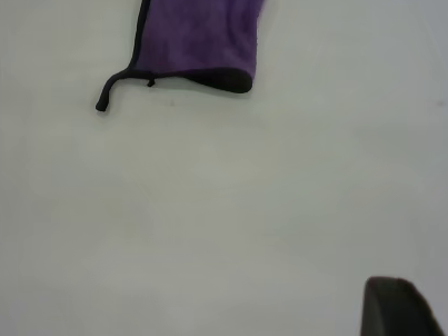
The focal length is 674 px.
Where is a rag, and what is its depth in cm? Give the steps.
Pixel: (200, 32)
Opposite edges: (134, 36), (256, 57)
Apparent span = sqrt((256 - 134)^2 + (57 - 36)^2) = 124 px
Physical span ≈ 10.6 cm
Distance from the camera = focal length * physical span / apparent span = 674 * 10.6 / 124 = 57.6 cm
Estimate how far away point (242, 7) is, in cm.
59.1
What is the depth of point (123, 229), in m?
0.503
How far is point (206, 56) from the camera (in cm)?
56.1
